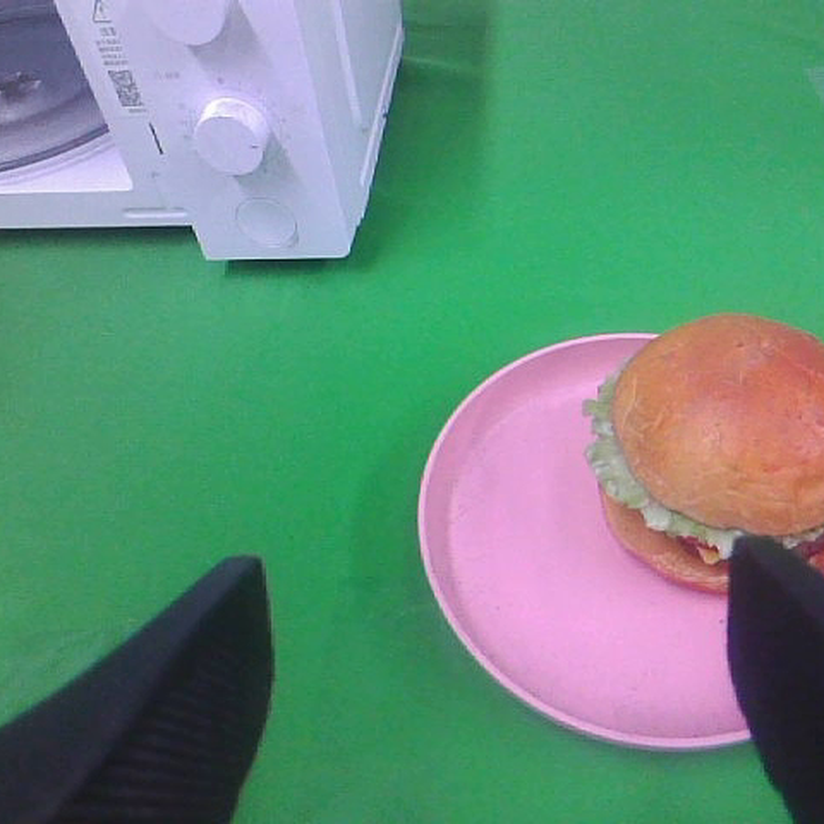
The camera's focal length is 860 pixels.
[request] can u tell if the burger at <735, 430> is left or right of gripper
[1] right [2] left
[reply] 1
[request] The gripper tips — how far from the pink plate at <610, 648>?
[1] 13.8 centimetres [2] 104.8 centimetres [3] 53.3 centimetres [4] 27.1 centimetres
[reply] 4
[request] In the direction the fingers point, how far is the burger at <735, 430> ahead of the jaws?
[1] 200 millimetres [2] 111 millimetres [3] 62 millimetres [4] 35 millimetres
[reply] 1
